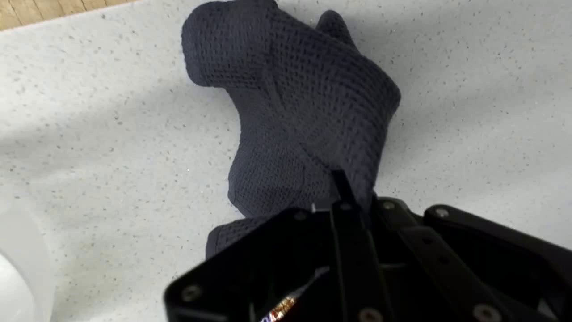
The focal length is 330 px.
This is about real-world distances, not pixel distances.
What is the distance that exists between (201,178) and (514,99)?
1.060ft

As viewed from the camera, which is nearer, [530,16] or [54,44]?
[54,44]

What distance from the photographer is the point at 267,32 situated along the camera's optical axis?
0.567 feet

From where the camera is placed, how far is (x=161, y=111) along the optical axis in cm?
25.9

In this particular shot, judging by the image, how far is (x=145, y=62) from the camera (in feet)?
0.797

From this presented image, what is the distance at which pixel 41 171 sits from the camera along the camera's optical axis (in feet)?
0.836

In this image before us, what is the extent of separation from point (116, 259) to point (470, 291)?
307 millimetres

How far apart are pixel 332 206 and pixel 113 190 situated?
22.5cm

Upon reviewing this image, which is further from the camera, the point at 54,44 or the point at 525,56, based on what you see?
the point at 525,56

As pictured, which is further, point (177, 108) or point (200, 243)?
point (200, 243)

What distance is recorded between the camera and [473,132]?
341mm

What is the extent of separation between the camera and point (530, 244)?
0.099 meters

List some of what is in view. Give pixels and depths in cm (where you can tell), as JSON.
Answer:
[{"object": "clear bowl", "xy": [33, 255]}, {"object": "dark slate-gray cloth towel", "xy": [304, 120]}, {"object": "flat white counter", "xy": [134, 116], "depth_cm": 25.6}, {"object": "wrapper", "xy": [283, 308]}]

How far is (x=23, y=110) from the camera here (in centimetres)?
23.6

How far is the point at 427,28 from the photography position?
0.285 meters

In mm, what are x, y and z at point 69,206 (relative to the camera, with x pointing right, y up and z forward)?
(-182, -41, 271)

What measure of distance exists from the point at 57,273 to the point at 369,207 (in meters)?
0.299

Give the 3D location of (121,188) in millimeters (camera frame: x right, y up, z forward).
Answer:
(-141, -26, 275)
